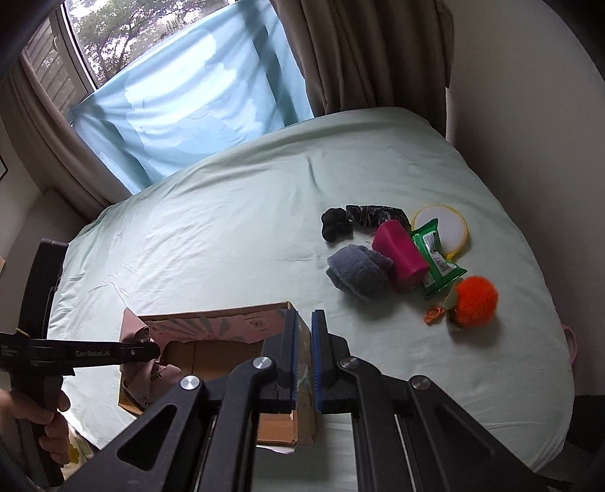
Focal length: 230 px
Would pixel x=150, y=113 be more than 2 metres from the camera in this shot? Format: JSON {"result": false}
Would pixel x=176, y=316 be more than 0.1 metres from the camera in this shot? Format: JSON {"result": true}
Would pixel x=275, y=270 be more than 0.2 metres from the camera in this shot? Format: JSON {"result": true}
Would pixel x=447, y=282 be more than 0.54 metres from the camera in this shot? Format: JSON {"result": false}
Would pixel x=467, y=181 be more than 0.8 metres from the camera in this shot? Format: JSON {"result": false}
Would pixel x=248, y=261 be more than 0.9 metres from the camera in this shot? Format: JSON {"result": false}
